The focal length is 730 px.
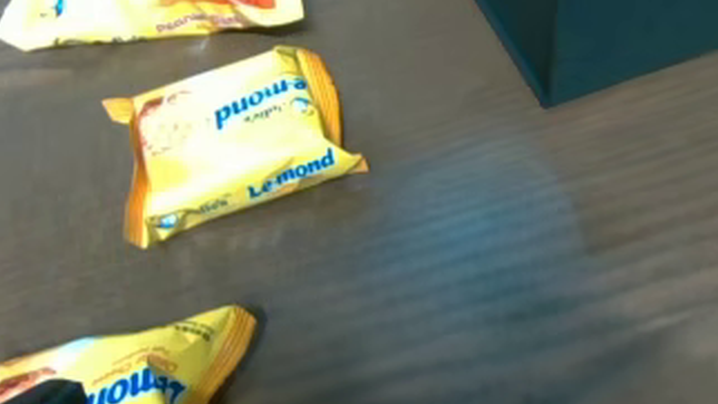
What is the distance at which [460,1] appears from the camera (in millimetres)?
294

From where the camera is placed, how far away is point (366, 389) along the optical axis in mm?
211

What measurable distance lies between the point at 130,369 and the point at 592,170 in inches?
6.07

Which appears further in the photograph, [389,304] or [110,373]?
[389,304]

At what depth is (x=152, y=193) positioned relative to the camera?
23.8 centimetres

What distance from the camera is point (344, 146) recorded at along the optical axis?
26.0 cm

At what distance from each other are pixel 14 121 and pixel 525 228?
0.200 metres

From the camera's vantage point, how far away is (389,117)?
265mm

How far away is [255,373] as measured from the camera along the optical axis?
21.9 centimetres

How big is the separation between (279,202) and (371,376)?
7.0 cm

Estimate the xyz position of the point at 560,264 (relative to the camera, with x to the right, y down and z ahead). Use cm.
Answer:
(6.3, 1.9, 22.3)

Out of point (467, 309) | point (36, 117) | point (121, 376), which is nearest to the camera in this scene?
point (121, 376)

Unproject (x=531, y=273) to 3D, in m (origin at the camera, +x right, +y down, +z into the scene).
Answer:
(0.054, 0.022, 0.222)

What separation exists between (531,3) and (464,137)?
0.169ft

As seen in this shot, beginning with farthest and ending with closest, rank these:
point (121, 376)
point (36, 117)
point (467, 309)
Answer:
point (36, 117)
point (467, 309)
point (121, 376)

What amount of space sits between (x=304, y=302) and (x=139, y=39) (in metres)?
0.145

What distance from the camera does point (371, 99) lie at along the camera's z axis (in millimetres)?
271

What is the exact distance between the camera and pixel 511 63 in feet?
0.888

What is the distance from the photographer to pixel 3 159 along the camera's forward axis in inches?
11.03

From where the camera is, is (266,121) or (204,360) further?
(266,121)

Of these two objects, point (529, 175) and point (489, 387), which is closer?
point (489, 387)

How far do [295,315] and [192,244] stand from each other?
46 millimetres

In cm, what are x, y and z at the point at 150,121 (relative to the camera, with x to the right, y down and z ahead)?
(-7.0, -2.7, 25.0)
